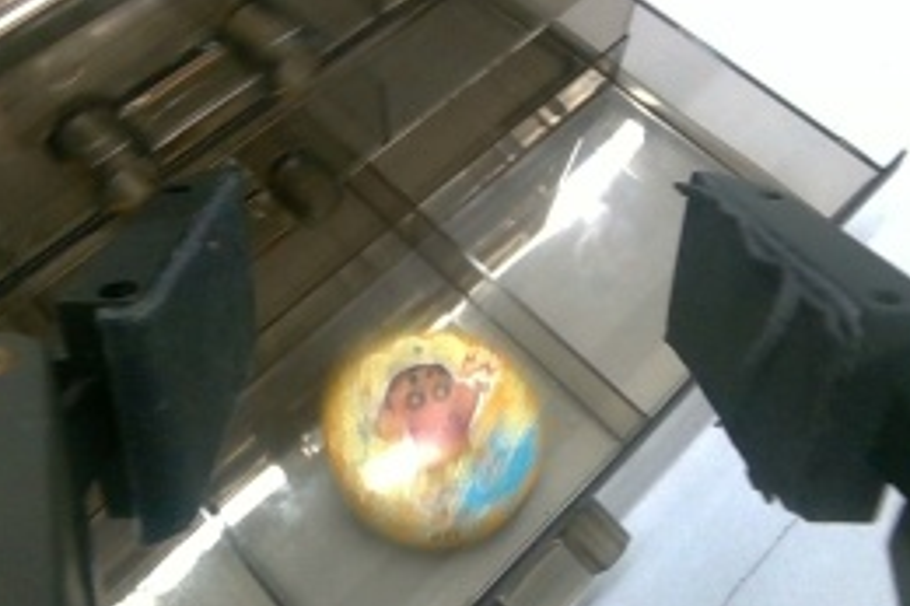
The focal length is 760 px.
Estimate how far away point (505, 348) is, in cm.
16.7
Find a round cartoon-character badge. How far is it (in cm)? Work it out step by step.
Pixel: (432, 401)
Endpoints: (327, 441), (537, 441)
Span in the image = 537 − 327 = 210 px
Real span ≈ 4.1 cm
Distance = focal length × real span ÷ span in the image = 760 × 4.1 ÷ 210 = 14.8 cm
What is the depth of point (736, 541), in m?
0.148
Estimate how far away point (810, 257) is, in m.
0.079
